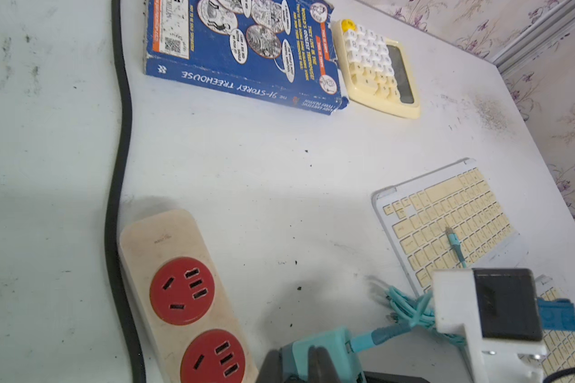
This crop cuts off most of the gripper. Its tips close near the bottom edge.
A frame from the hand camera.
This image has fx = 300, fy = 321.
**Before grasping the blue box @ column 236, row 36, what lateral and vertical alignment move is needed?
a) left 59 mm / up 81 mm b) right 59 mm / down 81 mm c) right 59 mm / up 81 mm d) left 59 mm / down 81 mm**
a

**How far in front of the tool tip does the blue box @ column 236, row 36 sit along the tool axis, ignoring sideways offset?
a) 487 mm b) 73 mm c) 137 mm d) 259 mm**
d

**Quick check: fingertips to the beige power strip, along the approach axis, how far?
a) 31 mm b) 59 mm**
b

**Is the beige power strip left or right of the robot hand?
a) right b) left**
b

